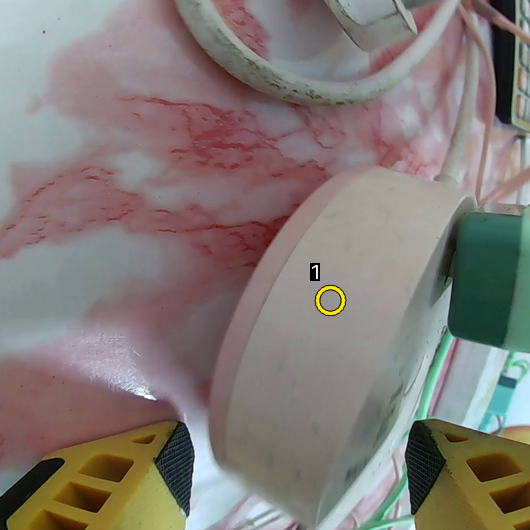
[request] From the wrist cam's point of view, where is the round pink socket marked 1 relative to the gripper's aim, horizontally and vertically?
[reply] right: 1.1 cm, then up: 4.5 cm
